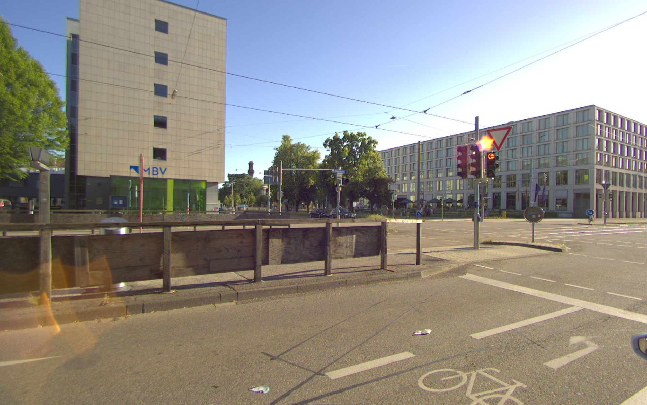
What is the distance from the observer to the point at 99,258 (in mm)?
4633

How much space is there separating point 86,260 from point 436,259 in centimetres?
751

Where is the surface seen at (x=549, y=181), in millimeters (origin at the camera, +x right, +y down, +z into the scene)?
(51494, -5299, 76330)

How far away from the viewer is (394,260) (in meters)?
8.15

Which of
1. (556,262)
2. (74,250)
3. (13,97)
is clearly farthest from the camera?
(13,97)

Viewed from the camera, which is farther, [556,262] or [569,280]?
[556,262]

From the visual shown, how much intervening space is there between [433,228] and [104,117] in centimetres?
3303

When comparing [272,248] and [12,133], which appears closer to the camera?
[272,248]

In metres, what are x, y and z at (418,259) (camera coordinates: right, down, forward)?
(2.25, 1.27, 8.12)

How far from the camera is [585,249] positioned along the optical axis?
11524mm

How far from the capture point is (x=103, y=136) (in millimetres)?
33182

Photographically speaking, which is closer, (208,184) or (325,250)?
(325,250)

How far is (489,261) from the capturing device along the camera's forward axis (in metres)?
8.89

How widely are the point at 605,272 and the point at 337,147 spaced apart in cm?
5962

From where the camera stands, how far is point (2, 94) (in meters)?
21.6

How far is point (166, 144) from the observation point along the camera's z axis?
36092mm

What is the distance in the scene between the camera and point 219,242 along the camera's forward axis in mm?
5496

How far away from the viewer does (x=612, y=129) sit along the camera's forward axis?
248 ft

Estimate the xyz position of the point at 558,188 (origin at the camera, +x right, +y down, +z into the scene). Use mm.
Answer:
(52423, -3633, 74825)

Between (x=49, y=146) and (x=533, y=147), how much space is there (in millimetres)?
89916

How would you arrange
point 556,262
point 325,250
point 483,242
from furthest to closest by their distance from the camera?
point 483,242, point 556,262, point 325,250

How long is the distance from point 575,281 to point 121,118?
38953mm

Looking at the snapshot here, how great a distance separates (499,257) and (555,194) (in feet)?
266
